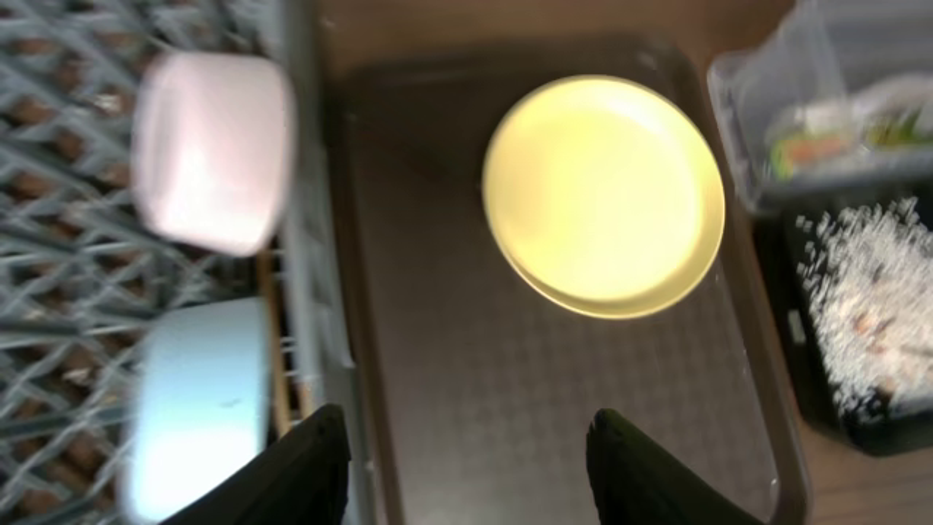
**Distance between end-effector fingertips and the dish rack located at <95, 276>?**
32.6 cm

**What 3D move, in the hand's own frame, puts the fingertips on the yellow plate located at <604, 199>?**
right 10.4 cm, then down 4.5 cm, then forward 28.0 cm

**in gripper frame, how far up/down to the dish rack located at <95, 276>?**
down 7.1 cm

